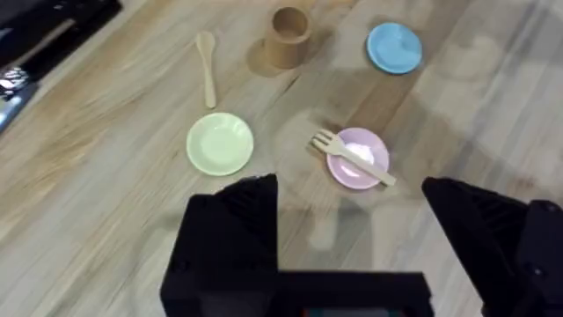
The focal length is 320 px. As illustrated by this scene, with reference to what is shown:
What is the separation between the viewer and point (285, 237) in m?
0.377

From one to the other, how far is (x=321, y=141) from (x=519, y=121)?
0.964ft

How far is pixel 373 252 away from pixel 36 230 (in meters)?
0.381

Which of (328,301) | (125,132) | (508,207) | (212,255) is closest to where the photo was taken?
(328,301)

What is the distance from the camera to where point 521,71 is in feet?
1.555

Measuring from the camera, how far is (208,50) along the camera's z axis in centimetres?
42.8

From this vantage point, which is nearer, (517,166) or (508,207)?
(508,207)

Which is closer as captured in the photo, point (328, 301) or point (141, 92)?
point (328, 301)

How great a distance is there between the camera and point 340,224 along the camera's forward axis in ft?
1.273

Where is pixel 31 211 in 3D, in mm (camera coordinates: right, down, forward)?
(-275, 56, 355)

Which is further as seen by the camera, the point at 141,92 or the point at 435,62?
the point at 435,62

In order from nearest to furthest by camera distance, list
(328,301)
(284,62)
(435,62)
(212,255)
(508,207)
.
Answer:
(328,301) < (212,255) < (508,207) < (284,62) < (435,62)

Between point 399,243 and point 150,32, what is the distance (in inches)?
16.53

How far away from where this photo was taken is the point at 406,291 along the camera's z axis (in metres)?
0.087

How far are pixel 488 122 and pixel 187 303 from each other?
48.4cm

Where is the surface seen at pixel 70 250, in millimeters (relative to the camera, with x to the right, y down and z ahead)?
(-227, 97, 349)

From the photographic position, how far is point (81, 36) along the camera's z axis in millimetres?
408

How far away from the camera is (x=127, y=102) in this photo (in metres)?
0.399

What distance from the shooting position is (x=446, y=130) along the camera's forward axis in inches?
17.15

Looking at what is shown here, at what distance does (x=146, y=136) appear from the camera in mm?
390

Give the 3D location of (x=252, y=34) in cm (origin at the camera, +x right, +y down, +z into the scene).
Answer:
(-3.7, -17.5, 44.1)

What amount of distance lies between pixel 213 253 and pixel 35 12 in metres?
0.402

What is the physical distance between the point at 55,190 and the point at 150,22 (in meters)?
0.244
